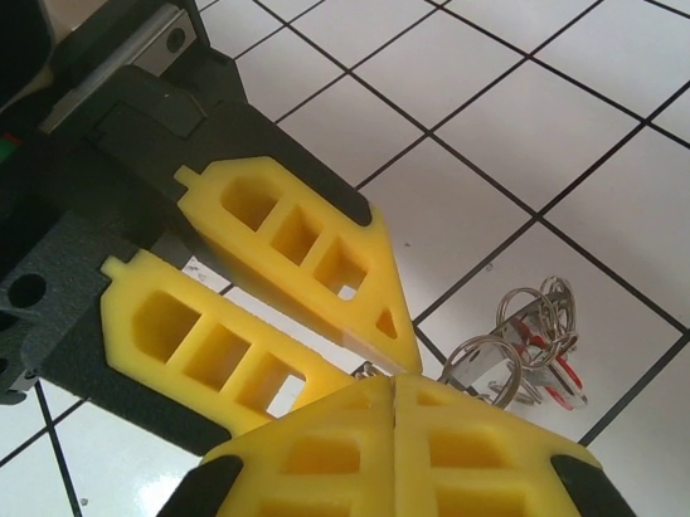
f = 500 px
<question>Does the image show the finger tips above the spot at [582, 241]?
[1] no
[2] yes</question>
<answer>[1]</answer>
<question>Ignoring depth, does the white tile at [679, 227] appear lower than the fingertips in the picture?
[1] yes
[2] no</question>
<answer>[2]</answer>
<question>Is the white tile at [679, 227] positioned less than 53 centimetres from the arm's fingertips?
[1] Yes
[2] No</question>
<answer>[1]</answer>
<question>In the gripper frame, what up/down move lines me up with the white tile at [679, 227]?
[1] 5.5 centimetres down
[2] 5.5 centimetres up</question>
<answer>[1]</answer>
